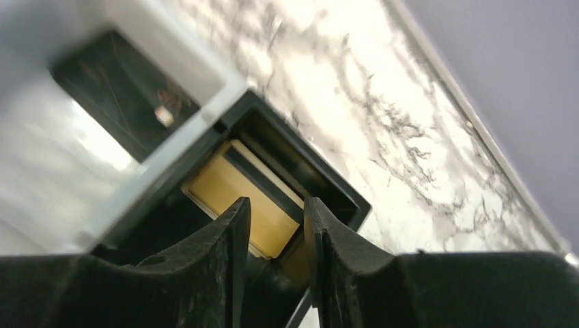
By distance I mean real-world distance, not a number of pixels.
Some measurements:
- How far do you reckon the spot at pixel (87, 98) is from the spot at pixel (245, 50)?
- The distance is about 139 mm.
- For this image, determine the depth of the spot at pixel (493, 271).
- Around 33 mm.
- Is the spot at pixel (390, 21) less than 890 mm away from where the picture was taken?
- yes
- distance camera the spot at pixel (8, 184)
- It's 199 mm away.
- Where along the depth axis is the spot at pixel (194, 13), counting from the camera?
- 271 mm.
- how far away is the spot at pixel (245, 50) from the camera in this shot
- Roughly 282 mm from the viewpoint.
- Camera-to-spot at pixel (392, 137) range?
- Around 330 mm.
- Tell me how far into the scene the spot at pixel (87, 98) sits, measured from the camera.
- 215 mm from the camera.
